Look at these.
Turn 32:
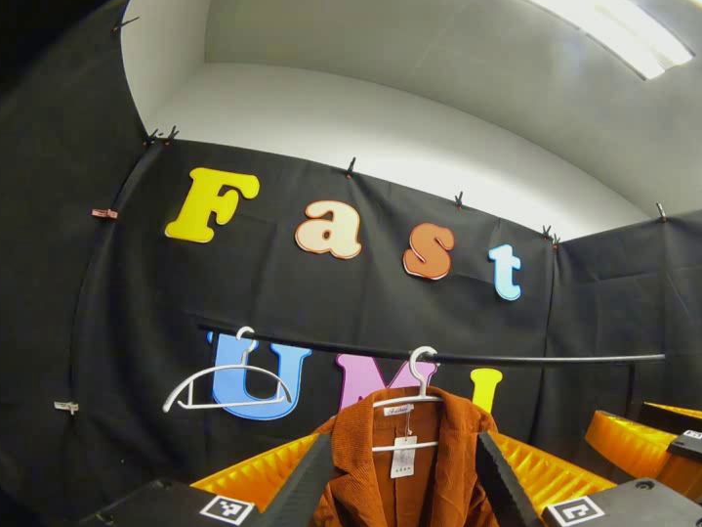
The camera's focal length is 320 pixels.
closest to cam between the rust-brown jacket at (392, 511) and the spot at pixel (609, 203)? The rust-brown jacket at (392, 511)
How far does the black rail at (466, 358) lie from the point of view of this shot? 434mm
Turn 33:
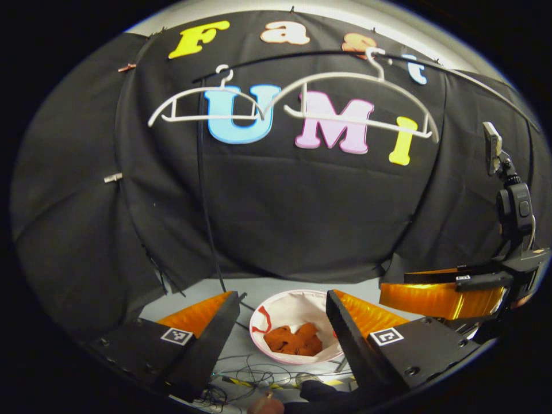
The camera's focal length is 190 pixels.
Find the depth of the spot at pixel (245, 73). 573mm
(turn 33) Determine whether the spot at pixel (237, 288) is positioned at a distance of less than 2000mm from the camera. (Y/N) Y
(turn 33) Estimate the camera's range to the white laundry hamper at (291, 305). 684mm
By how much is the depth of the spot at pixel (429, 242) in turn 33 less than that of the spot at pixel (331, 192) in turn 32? 474mm
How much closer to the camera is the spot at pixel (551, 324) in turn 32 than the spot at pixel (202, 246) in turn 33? 174mm
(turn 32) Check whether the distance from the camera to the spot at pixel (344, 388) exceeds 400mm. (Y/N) Y
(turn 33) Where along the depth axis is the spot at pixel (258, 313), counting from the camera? 576mm
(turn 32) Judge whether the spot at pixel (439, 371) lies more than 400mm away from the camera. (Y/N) Y
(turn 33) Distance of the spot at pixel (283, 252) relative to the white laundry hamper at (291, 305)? 433mm
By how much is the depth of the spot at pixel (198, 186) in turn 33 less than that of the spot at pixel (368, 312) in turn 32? 174mm
